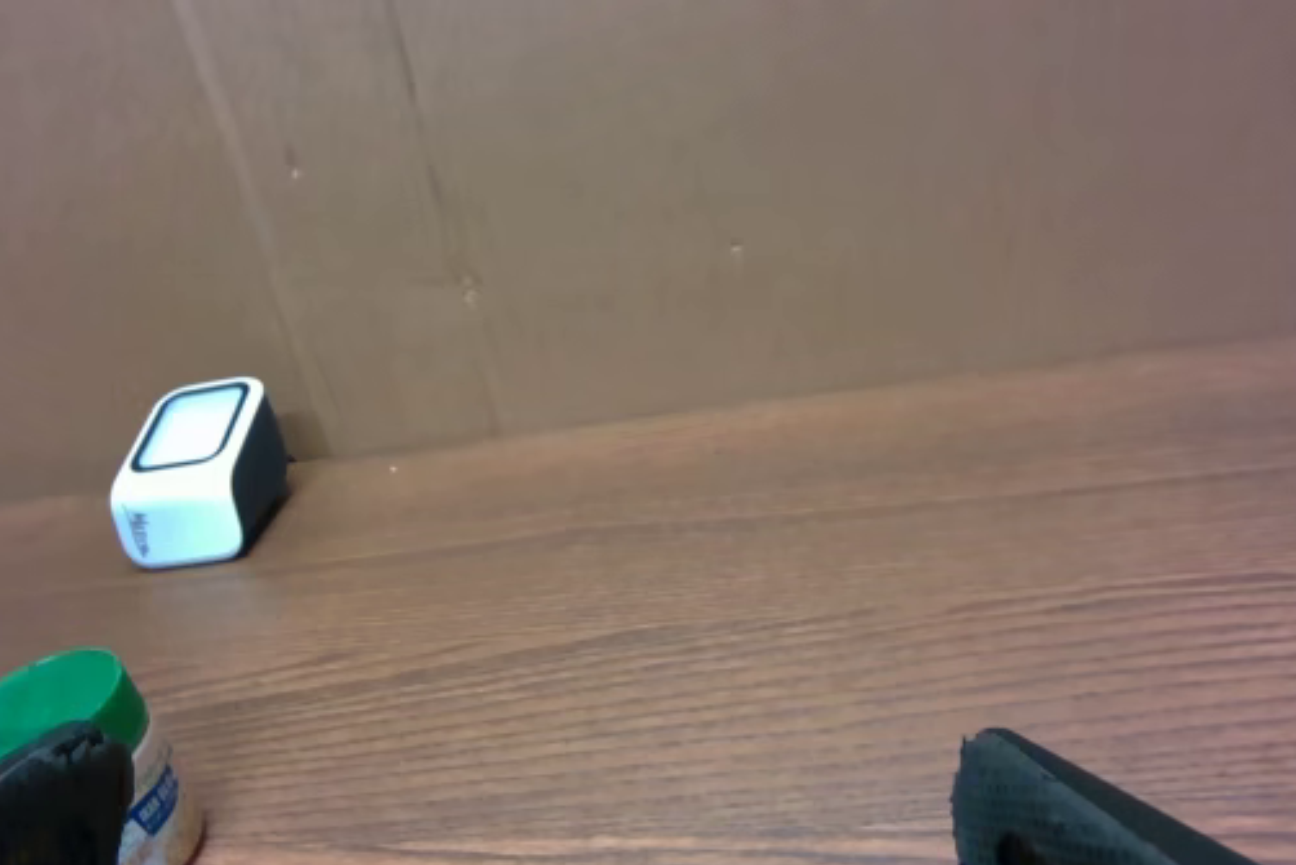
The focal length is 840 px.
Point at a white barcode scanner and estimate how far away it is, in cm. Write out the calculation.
Position in the image: (200, 489)
Edge pixels: (113, 488), (284, 459)
Apparent size = sqrt((284 - 113)^2 + (488 - 459)^2) = 173 px
True size: about 11.5 cm
Distance = focal length * true size / apparent size = 840 * 11.5 / 173 = 55.8 cm
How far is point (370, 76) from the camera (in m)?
0.556
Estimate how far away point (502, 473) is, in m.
0.595
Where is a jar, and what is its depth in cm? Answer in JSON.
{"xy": [68, 688], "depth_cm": 31.0}
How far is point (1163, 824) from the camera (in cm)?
7.0
